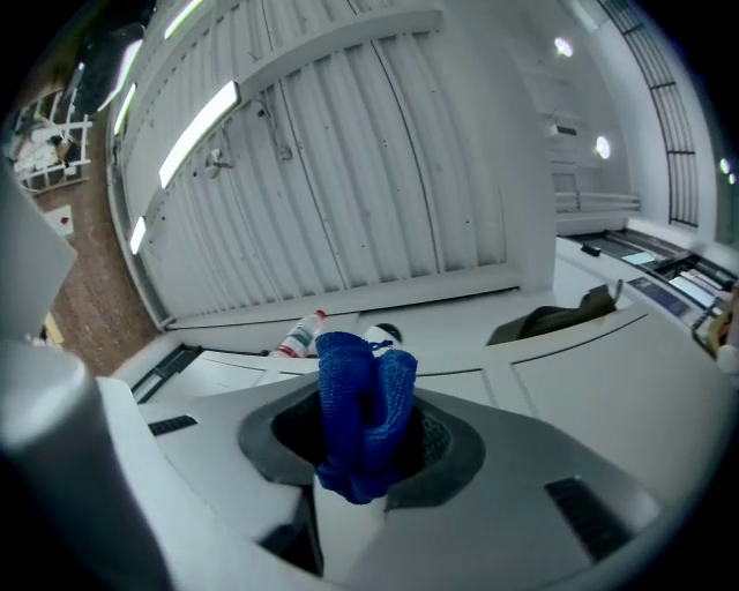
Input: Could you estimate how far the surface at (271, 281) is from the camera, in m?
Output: 1.521 metres
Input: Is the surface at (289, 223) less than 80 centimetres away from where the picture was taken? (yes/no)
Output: No
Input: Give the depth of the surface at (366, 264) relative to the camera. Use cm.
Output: 128.0 centimetres
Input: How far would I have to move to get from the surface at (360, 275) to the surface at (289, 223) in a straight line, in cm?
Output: 69.3 centimetres
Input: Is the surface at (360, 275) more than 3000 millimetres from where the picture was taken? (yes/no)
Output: No
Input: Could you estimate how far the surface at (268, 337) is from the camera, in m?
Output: 1.511 metres
